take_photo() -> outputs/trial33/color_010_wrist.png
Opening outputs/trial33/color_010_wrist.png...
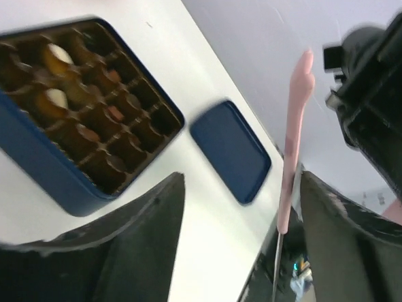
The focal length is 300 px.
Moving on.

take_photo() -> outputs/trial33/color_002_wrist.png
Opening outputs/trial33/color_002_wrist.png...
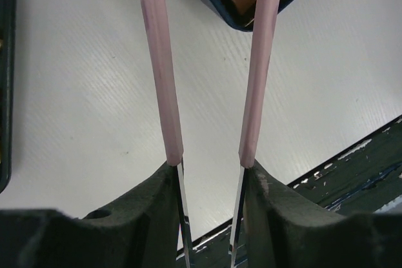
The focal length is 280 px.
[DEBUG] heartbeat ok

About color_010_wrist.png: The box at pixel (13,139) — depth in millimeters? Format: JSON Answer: {"estimate_mm": 264}
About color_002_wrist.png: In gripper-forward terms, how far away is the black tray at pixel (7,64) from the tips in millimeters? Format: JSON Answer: {"estimate_mm": 87}
